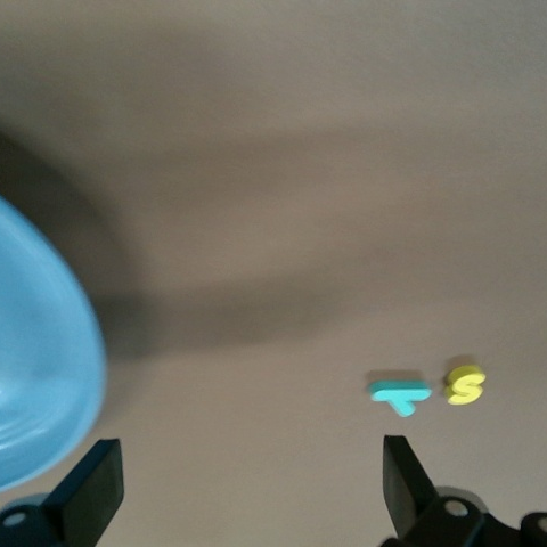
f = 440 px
I'm the arm. In my wrist camera, how far is the blue plate at (x=9, y=350) above or below where I'm pointing? Use centimetres.
2.5 cm up.

How far apart sideways are the gripper tips and the blue plate at (x=9, y=350), and in what direction? Use centimetres.
11.6 cm left.

Is the blue plate at (x=9, y=350) beyond where the jaws end up after a 2 cm advance along their pointing direction? Reply YES or NO.
YES.

